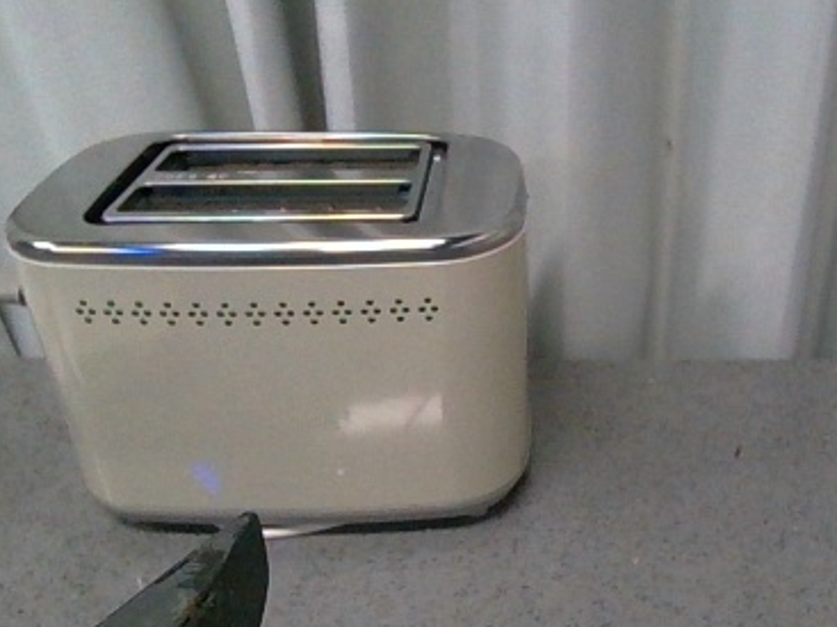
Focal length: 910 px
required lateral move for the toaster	left
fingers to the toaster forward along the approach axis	296mm
